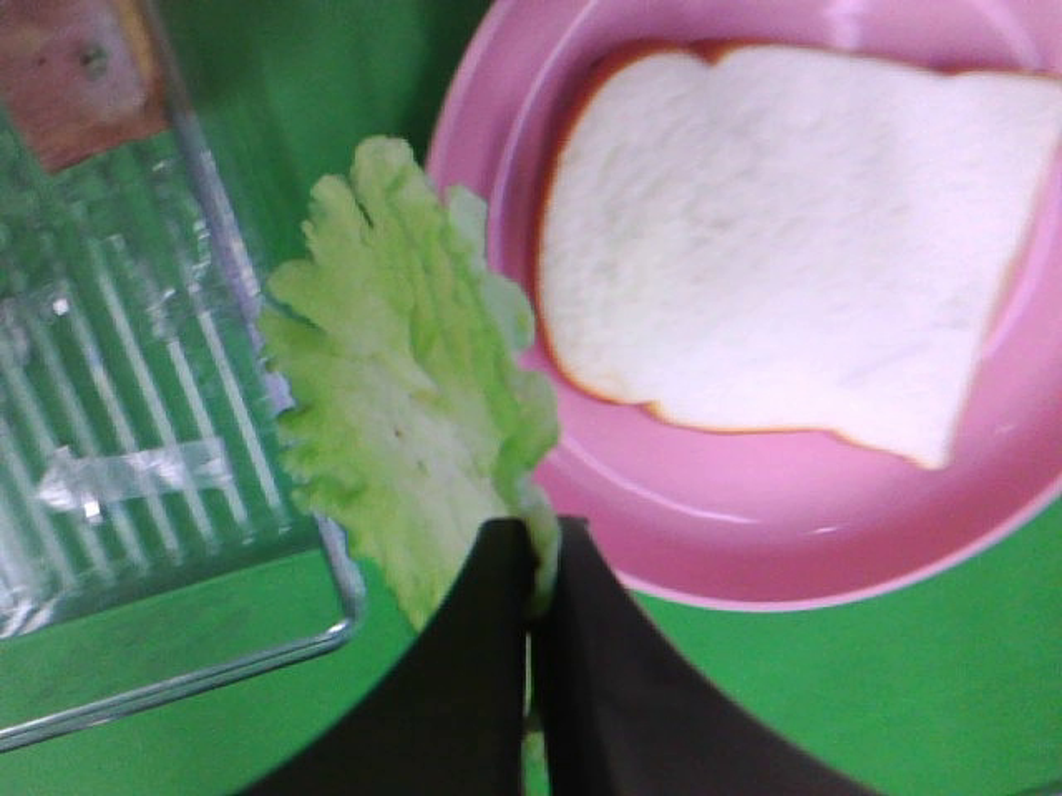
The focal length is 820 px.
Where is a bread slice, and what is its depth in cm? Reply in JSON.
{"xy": [784, 232], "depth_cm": 21.3}
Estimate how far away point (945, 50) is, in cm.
21.8
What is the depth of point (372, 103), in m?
0.219
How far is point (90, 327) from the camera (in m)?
0.232
